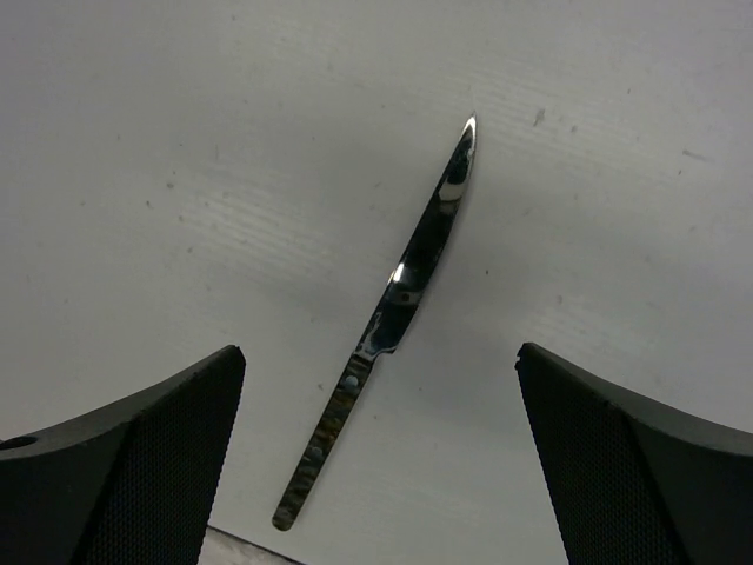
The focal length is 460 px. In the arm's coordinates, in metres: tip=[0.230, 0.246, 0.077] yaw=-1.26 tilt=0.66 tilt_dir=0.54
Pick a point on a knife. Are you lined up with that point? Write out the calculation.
Knife: pixel (388, 324)
Going straight down, the gripper lands at: (408, 294)
Gap right in the picture: about -0.009 m
Gap up in the picture: about -0.015 m
Picture right, in the arm's axes = (cos(yaw), sin(yaw)) = (cos(-1.26), sin(-1.26)) = (0.306, -0.952)
Picture up, in the arm's axes = (-sin(yaw), cos(yaw)) = (0.952, 0.306)
Move = gap right * picture right + gap up * picture up = -0.009 * (0.306, -0.952) + (-0.015) * (0.952, 0.306) = (-0.017, 0.004) m
Goal = tip + move = (0.230, 0.246) + (-0.017, 0.004) = (0.213, 0.250) m
Distance to move = sqrt((-0.017)^2 + 0.004^2) = 0.017 m
Lined up (within 0.02 m)? 0.017 < 0.02, so yes
